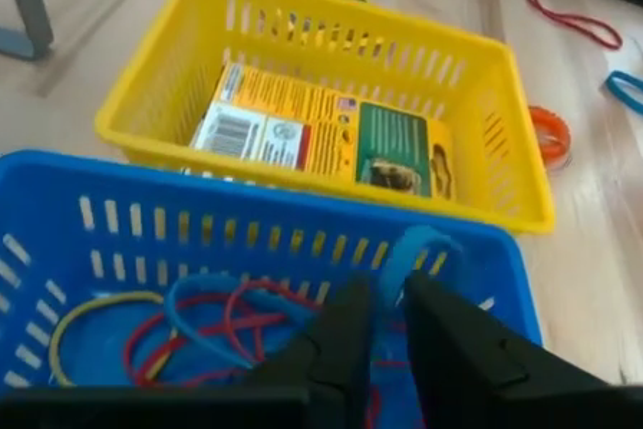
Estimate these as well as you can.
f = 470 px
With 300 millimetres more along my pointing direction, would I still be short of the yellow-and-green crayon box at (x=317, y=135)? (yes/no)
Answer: no
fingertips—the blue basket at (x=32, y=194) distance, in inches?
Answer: 4.0 inches
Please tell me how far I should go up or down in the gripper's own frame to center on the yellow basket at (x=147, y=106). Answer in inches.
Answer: up 1.3 inches
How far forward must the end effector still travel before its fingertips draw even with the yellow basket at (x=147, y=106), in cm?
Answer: 6.8 centimetres
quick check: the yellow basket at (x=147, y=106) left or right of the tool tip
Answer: left
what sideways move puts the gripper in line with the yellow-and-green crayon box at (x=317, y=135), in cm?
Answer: left 2.5 centimetres
